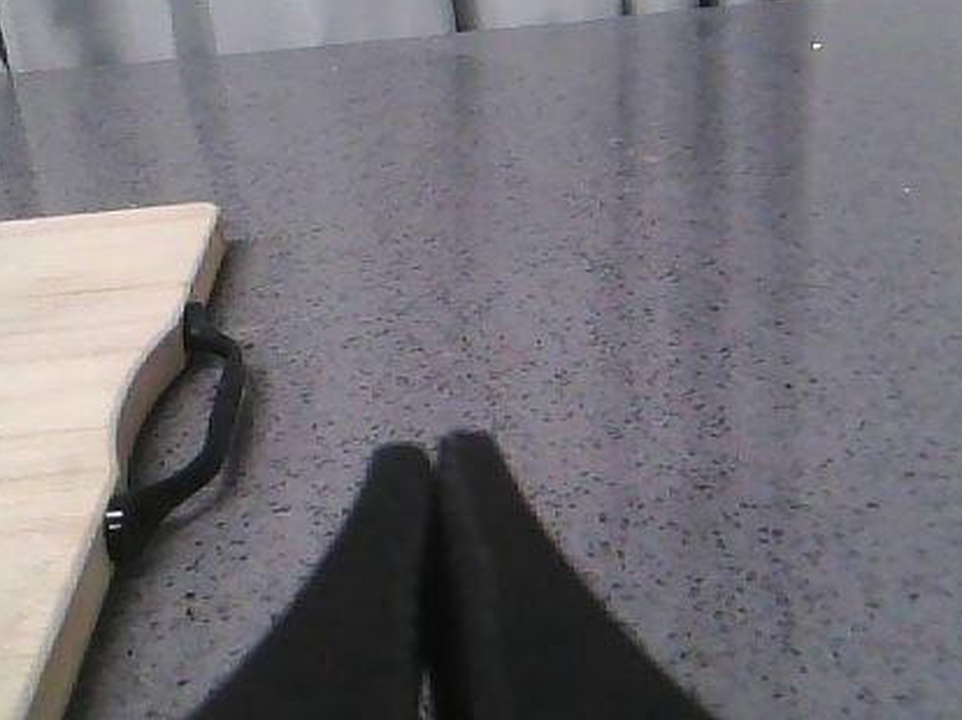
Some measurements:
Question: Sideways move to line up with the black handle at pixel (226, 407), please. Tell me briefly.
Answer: 6 centimeters left, roughly.

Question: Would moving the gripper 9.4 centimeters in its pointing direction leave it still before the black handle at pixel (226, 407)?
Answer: Yes.

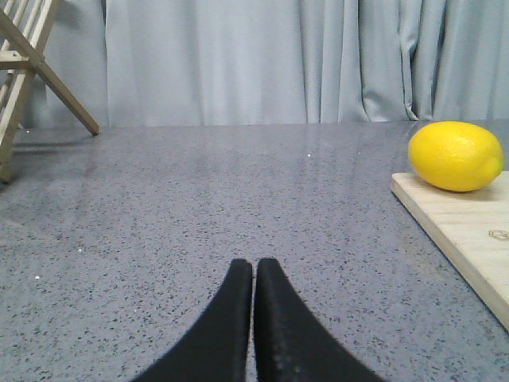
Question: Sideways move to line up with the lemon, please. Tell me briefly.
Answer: 18 centimeters right, roughly.

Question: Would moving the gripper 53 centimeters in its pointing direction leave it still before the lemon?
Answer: No.

